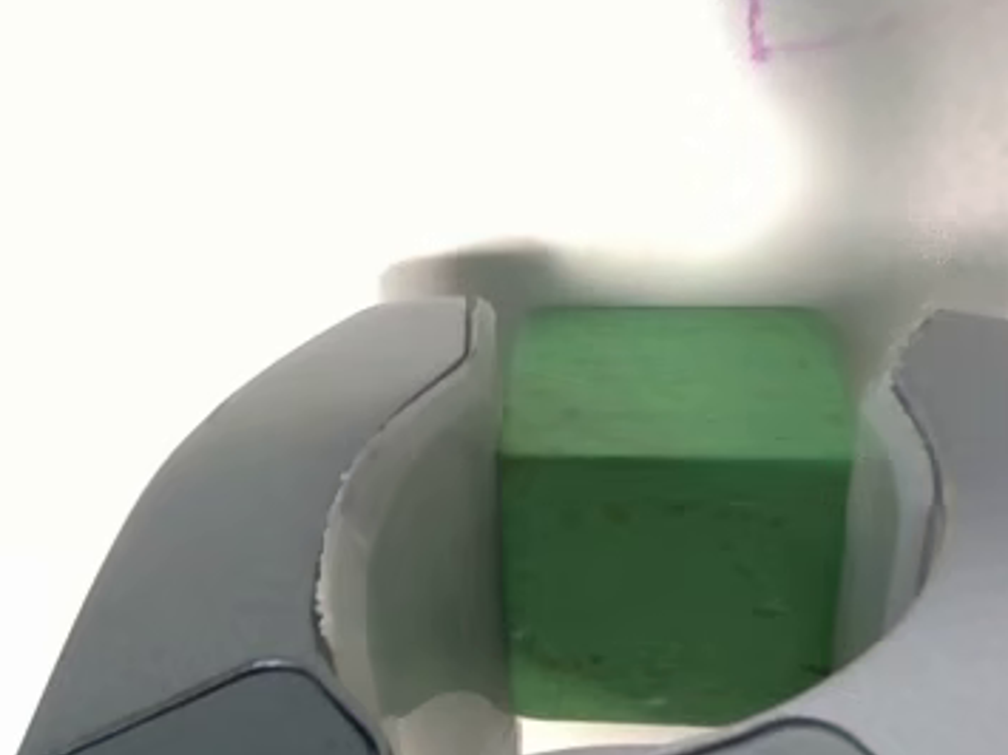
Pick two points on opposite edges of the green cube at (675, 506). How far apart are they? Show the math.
Real span ≈ 5.1 cm
Edge pixels: (669, 721), (682, 307)
Apparent span = √((682 − 669)² + (721 − 307)²) = 414 px
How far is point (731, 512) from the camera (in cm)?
11.2
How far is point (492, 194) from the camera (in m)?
0.142
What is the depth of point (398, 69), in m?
0.135
